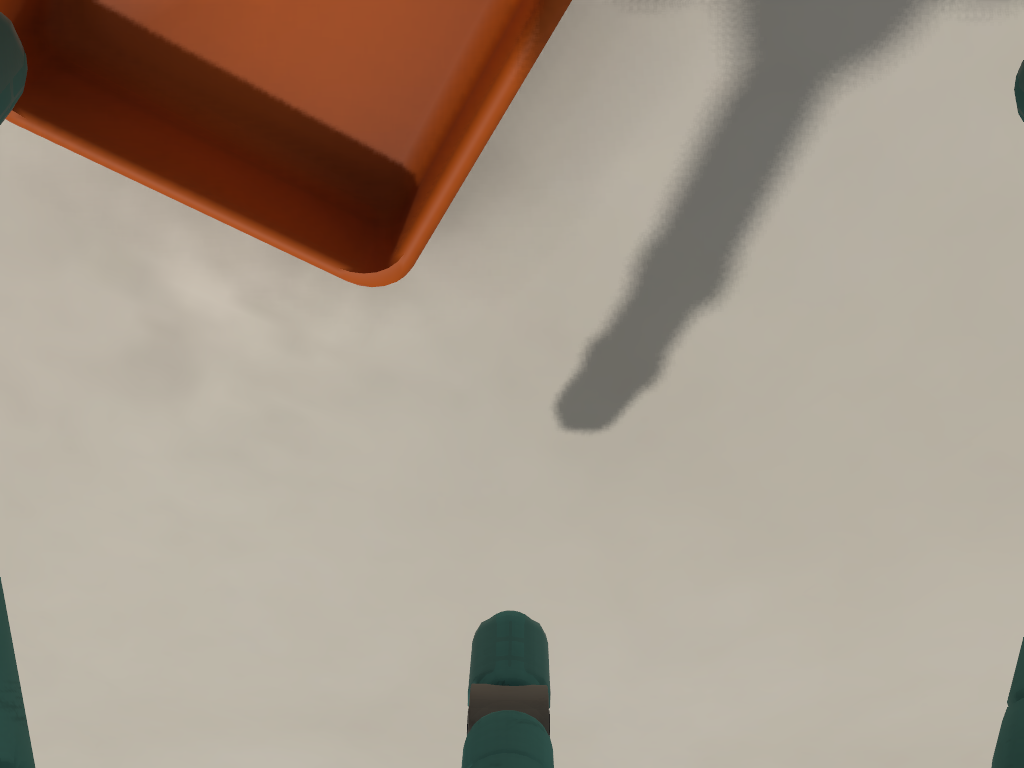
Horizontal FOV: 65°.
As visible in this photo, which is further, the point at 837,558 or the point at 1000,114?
the point at 837,558

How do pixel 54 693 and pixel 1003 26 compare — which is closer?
pixel 1003 26

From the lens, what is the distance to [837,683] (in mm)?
370

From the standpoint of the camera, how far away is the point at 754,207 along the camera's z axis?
214mm

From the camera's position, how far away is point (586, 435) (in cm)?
27.0

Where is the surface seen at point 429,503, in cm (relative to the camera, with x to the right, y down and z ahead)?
(-3.0, 4.4, 29.5)

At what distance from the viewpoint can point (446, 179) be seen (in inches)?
6.82

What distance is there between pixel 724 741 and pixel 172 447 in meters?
0.307

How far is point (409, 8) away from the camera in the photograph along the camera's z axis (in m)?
0.179

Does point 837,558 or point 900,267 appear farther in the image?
point 837,558

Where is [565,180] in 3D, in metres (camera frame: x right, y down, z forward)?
(0.014, -0.053, 0.210)

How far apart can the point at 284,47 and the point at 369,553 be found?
194 millimetres

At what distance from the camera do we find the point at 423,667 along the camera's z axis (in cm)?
36.9

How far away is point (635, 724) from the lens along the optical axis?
399mm

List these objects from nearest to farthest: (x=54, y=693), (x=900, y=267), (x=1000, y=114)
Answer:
1. (x=1000, y=114)
2. (x=900, y=267)
3. (x=54, y=693)

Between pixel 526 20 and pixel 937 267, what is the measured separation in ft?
0.462

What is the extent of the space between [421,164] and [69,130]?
0.078m

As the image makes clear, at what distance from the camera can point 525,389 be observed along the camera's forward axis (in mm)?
258

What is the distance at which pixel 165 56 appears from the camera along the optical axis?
0.187 metres

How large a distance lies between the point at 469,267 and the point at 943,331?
0.142 m

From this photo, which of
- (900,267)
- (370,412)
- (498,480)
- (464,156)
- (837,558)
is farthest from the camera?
(837,558)

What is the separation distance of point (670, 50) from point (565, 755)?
1.185 ft

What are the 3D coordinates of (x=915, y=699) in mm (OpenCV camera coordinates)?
(190, 149, 377)
